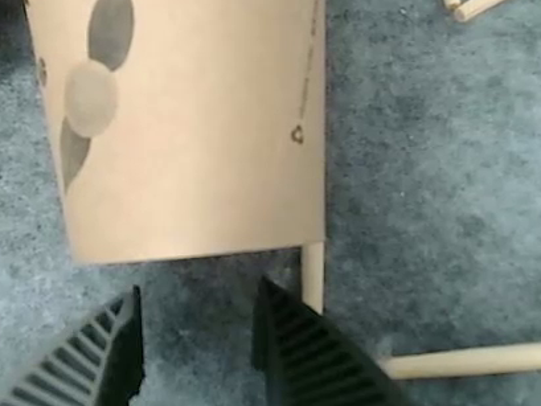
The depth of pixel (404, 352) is 129 mm.
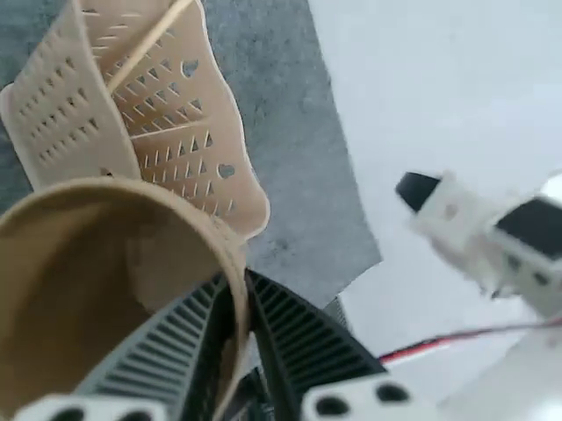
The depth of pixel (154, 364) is 87 mm.
